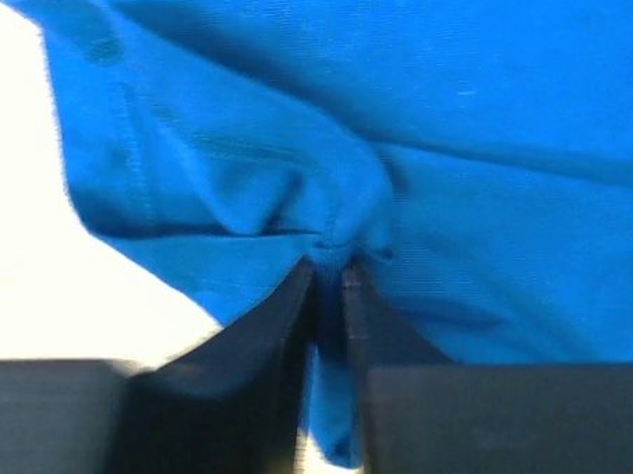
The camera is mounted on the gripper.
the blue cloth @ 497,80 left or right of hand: right
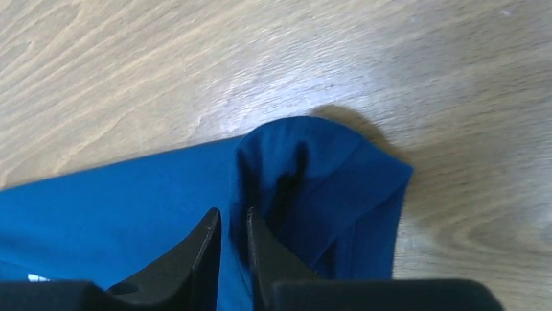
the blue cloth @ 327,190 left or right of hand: right
